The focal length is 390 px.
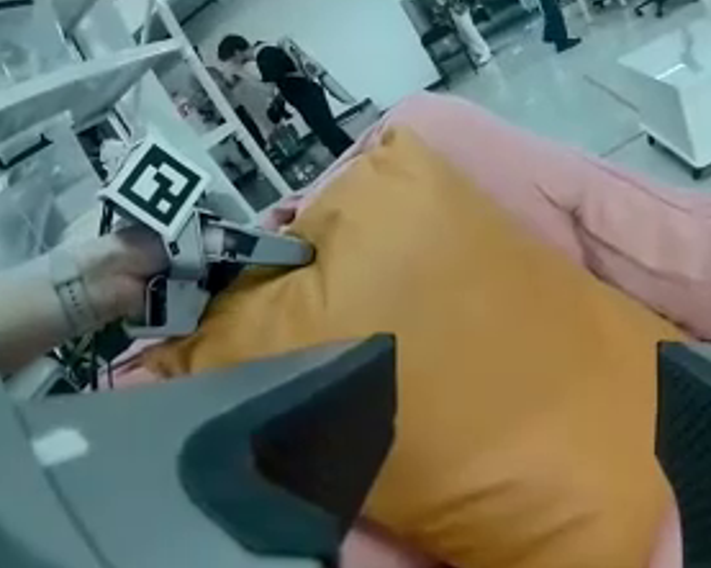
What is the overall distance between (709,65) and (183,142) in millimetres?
2310

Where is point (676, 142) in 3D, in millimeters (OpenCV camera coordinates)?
(1134, -456, 1006)

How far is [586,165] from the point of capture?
44.0 centimetres

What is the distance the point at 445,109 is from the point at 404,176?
0.188 meters

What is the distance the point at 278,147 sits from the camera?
498.5cm

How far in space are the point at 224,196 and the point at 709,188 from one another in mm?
2082

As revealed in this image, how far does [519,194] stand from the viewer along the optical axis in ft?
1.582

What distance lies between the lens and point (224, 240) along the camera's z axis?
388 millimetres

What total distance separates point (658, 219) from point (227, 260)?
0.489m

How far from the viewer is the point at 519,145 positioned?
1.576ft

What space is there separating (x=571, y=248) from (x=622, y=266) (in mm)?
79

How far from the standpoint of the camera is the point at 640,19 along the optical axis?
224.2 centimetres

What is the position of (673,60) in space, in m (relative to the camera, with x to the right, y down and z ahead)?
(1.058, -0.733, 0.863)

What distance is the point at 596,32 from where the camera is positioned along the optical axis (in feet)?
8.832

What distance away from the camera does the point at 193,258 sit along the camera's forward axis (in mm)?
367

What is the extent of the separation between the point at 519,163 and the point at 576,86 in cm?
245.3

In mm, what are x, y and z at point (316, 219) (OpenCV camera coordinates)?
(-44, -70, 458)

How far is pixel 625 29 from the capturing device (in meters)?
2.317
